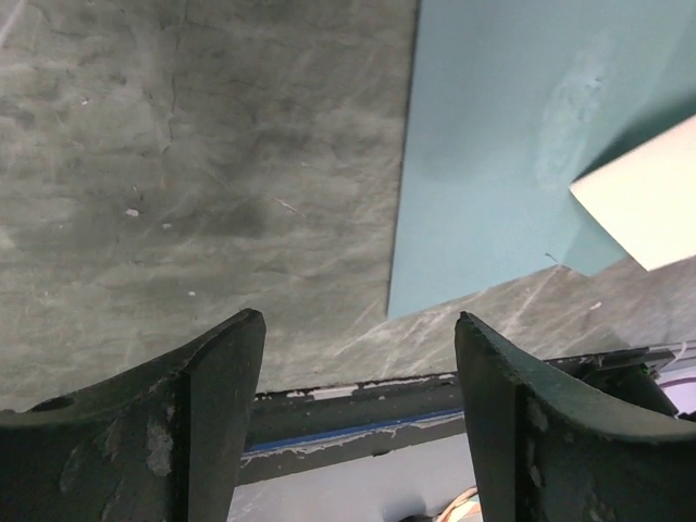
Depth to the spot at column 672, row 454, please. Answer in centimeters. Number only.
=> 4.2
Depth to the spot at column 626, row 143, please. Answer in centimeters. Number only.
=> 20.5
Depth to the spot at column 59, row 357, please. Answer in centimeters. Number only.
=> 18.1
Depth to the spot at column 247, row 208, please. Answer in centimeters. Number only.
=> 15.9
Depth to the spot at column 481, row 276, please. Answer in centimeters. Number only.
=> 24.8
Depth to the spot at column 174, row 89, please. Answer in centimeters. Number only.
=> 12.2
